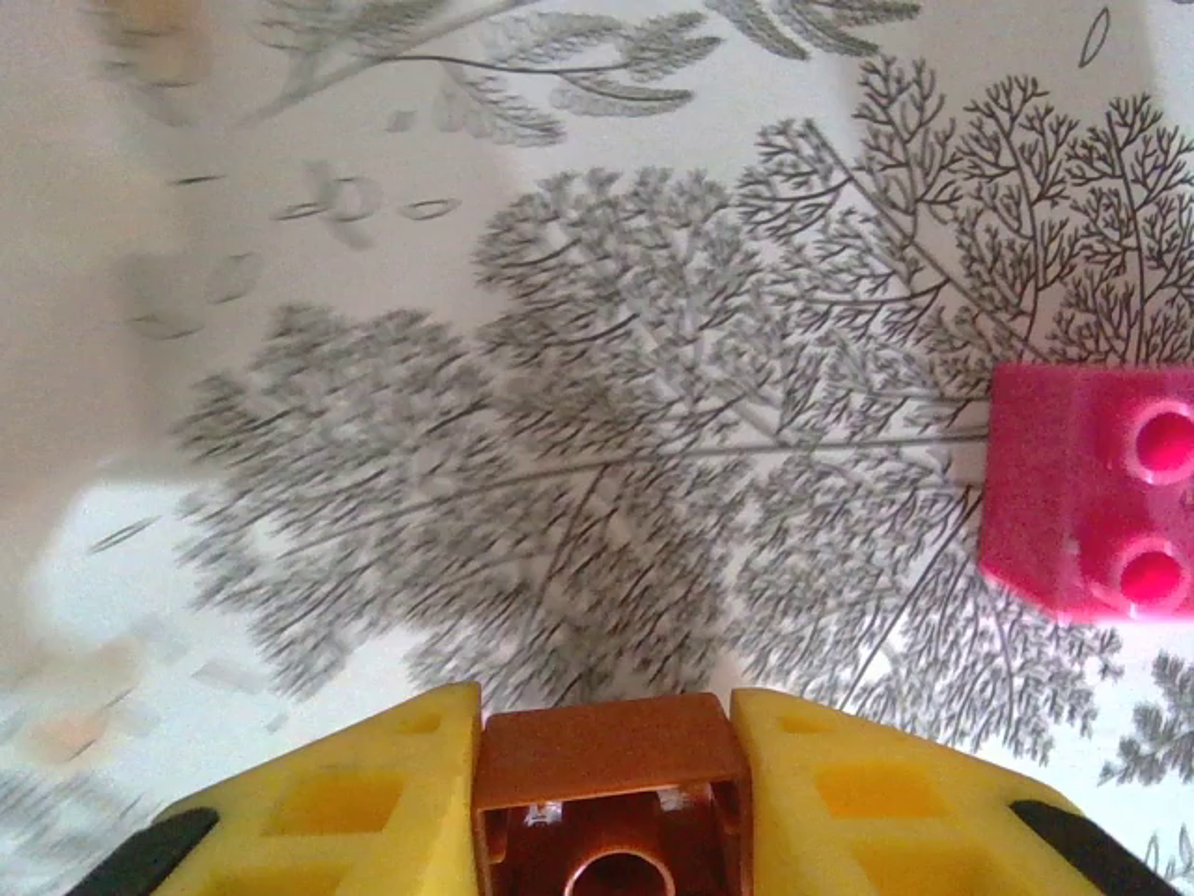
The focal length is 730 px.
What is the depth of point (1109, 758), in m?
0.11
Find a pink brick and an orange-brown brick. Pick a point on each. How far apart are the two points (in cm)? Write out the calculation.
Pink brick: pixel (1092, 490), depth ≈ 8.6 cm
Orange-brown brick: pixel (597, 756), depth ≈ 7.5 cm
Offset across the image ≈ 6.5 cm
Depth offset = 8.6 − 7.5 = 1.1 cm
Distance = √(offset across the image² + depth offset²) = √(6.5² + 1.1²) = 6.6 cm
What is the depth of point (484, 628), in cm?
11.0
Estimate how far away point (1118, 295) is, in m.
0.10
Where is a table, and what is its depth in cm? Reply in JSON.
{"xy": [560, 374], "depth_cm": 10.4}
